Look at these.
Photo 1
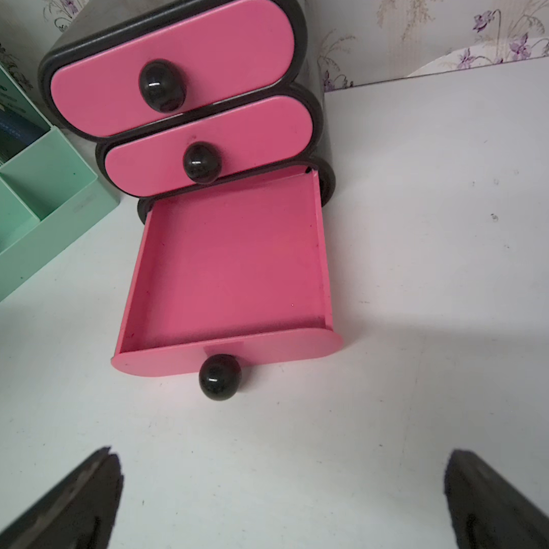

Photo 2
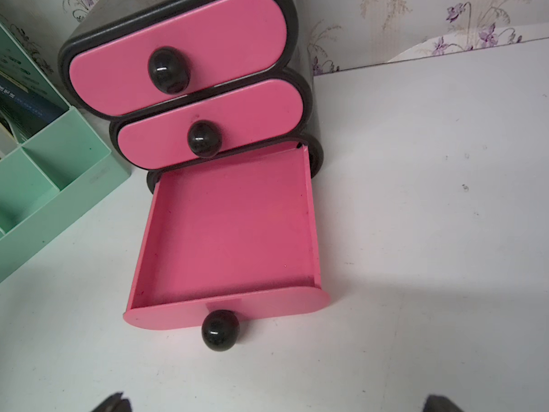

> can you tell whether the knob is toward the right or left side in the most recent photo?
Left
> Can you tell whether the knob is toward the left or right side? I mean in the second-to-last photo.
Left
